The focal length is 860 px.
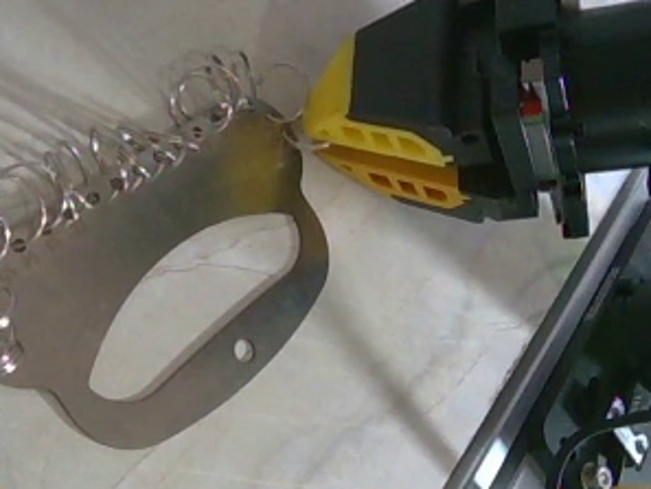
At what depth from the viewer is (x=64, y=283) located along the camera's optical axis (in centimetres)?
25.7

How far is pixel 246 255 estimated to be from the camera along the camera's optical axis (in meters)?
0.304

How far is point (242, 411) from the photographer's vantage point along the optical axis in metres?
0.284

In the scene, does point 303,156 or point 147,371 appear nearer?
point 147,371

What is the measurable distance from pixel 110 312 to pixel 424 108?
0.392 ft

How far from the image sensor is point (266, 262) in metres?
0.309

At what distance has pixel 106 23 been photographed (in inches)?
11.68

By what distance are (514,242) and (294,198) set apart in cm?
12.6

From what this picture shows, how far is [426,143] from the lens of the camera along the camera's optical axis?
0.288 meters

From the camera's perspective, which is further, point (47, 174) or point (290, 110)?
point (290, 110)

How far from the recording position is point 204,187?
301 millimetres

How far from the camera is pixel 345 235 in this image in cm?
33.7

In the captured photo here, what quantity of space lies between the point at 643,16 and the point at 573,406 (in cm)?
17.8

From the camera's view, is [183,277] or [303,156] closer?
[183,277]

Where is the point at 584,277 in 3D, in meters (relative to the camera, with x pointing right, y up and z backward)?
(0.127, -0.016, -0.429)

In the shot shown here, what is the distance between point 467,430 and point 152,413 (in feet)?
0.456

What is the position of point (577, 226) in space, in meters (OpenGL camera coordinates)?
(0.092, 0.007, -0.317)

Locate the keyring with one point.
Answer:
(183, 301)
